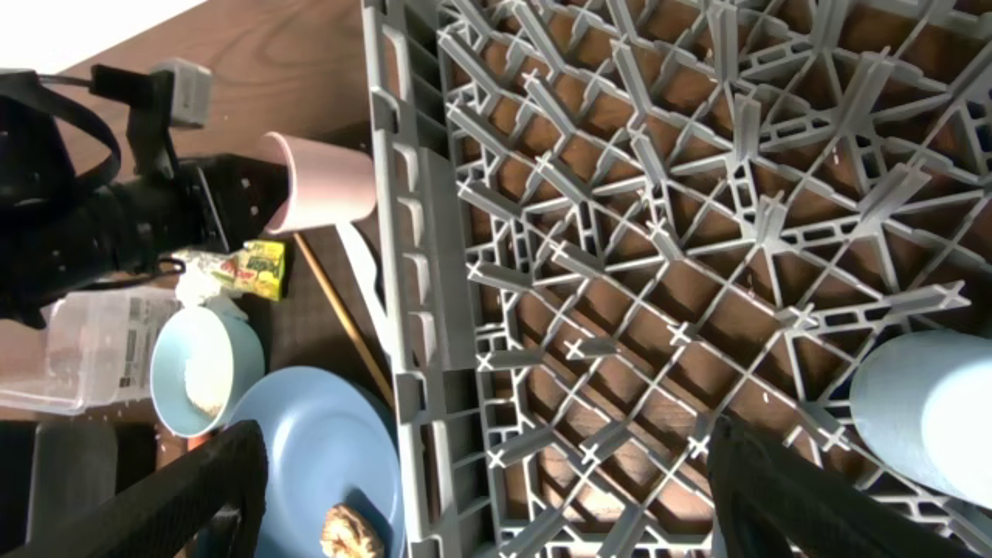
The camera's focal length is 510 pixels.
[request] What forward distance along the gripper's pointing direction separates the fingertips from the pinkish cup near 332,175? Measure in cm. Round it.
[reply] 32 centimetres.
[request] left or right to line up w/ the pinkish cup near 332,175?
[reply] Left.
